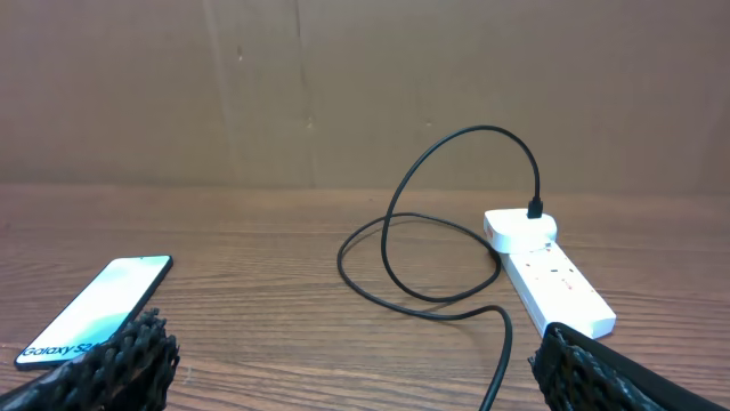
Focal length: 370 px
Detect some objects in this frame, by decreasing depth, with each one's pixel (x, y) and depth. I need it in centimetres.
1. smartphone: [120, 291]; 39.4 cm
2. white power strip: [550, 287]; 34.3 cm
3. white charger: [551, 288]; 34.3 cm

